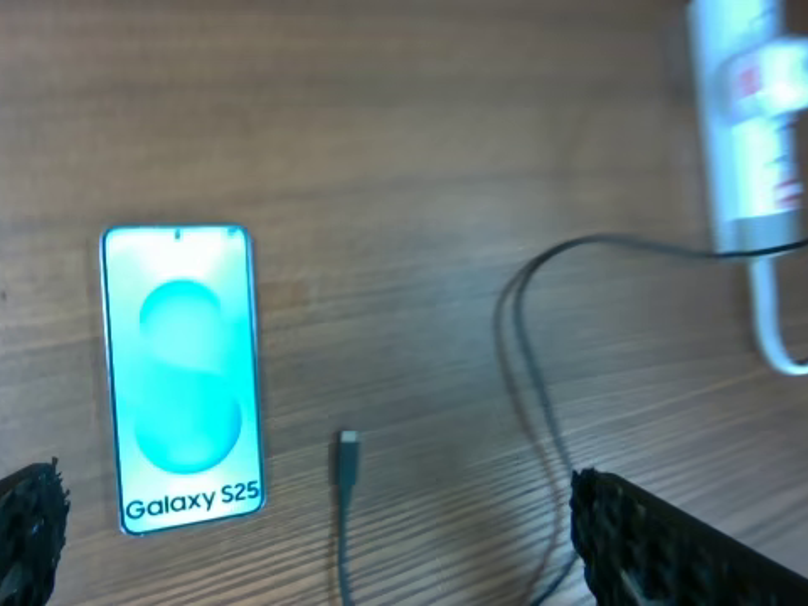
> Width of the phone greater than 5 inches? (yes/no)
no
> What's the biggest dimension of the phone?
roughly 5.7 inches
